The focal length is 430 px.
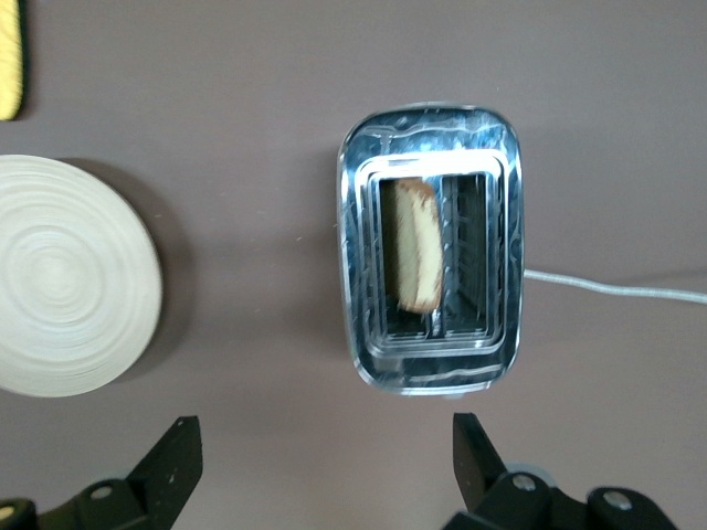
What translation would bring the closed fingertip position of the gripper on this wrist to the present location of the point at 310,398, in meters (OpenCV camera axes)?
(-0.051, 0.120, 0.421)

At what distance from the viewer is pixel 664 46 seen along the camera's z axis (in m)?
0.494

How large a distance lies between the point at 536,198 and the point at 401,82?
218 mm

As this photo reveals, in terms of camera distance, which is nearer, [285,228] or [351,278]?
[351,278]

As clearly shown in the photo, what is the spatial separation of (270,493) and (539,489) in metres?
0.605

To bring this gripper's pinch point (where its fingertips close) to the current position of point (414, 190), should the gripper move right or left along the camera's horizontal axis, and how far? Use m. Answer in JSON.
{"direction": "right", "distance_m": 0.055}

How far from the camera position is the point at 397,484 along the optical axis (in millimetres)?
607

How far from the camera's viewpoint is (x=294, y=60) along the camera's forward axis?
0.505 m

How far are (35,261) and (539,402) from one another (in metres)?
0.688

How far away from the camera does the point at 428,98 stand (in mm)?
510

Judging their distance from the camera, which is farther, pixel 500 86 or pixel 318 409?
pixel 318 409

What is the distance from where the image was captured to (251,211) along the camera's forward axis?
539 mm

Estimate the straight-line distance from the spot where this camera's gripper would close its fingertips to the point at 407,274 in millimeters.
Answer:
196

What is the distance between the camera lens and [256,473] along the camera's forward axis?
0.608m

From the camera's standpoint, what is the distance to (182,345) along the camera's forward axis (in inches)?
22.62

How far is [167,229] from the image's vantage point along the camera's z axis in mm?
546

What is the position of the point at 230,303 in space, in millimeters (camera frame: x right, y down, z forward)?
(-166, 48, 562)

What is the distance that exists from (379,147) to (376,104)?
195mm

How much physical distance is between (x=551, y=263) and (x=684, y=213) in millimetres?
172

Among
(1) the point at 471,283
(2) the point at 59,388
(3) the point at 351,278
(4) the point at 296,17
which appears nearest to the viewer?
(3) the point at 351,278

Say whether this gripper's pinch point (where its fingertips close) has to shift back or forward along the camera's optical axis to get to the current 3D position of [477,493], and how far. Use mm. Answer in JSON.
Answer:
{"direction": "back", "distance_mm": 43}

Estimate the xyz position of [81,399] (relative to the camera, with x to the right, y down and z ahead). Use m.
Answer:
(-0.385, 0.186, 0.593)

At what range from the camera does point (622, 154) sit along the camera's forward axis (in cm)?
51.7

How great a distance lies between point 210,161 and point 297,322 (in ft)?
0.762

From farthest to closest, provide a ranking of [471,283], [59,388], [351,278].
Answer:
[59,388] > [471,283] > [351,278]

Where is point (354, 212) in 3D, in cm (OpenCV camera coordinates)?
(-0.2, -4.5, 35.8)
